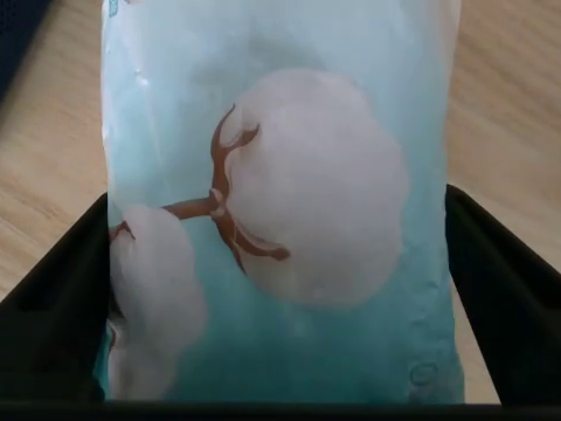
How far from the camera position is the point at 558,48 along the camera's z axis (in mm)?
160

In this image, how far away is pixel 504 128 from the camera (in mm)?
158

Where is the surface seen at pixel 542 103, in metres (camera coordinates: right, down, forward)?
(0.105, -0.043, 0.158)

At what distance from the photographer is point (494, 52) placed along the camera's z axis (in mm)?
160

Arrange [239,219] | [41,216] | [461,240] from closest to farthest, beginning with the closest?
1. [239,219]
2. [461,240]
3. [41,216]

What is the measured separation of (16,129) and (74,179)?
3.5 centimetres

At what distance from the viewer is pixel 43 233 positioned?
0.15m

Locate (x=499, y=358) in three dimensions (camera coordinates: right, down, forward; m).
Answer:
(0.049, 0.034, 0.089)

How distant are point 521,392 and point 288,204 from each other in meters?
0.06

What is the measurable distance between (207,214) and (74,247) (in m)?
0.04

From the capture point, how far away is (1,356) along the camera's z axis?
0.205 feet

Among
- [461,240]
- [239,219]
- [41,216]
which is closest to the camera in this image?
[239,219]

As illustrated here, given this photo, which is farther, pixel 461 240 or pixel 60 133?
pixel 60 133

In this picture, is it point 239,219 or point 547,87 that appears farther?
point 547,87

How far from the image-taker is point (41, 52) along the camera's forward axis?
6.29 inches

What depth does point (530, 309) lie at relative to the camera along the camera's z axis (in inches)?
3.14

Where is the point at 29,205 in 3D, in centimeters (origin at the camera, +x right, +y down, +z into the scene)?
(-10.6, -0.2, 15.4)

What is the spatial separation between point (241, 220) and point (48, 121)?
128mm

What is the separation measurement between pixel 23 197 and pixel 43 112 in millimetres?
37

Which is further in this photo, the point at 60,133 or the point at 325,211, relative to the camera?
the point at 60,133

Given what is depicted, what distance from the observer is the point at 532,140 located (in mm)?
157

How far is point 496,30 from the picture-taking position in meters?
0.16
